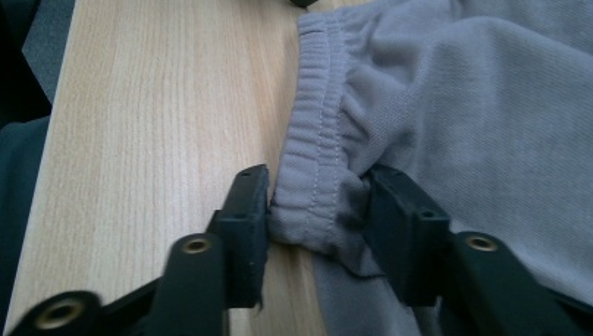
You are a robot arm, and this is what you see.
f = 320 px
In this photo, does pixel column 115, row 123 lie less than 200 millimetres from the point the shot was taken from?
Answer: Yes.
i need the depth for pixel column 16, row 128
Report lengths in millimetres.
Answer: Roughly 213 millimetres.
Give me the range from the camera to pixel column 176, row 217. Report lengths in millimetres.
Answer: Roughly 113 millimetres.
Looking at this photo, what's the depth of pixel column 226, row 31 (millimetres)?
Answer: Roughly 161 millimetres.
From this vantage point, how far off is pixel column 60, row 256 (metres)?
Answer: Roughly 0.104 metres.
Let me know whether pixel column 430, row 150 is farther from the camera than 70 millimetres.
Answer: Yes.
